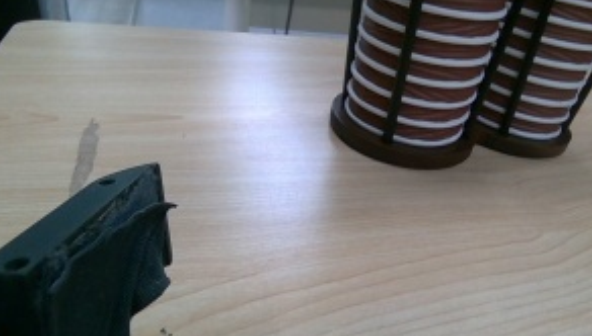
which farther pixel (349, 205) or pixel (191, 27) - Pixel (191, 27)
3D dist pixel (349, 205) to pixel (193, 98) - 157 millimetres
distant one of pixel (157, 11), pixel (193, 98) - Pixel (157, 11)
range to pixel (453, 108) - 271 millimetres
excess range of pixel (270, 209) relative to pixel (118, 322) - 156 millimetres
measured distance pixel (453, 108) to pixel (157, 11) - 2845 millimetres
